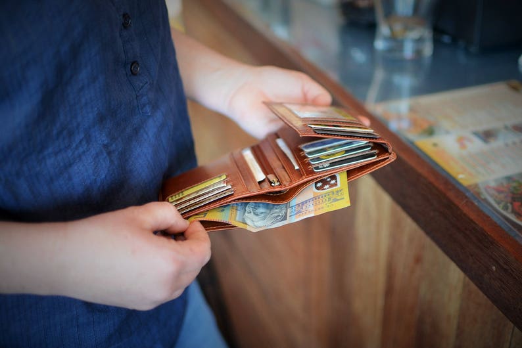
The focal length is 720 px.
(1) how long the banknote near <284, 211> is (mm)? Roughly is fine. Say it as you would aloud.
Solution: One hundred forty-nine millimetres
(2) What's the depth of the banknote near <284, 211> in this frame (mm)? Roughly is fine. Say it as you would aloud.
Solution: Six hundred sixty millimetres
(3) Give me the depth of the tri-fold wallet near <282, 171>. Give it in mm. Roughly is fine. Say it as you would aloud.
Solution: Six hundred seventy-nine millimetres
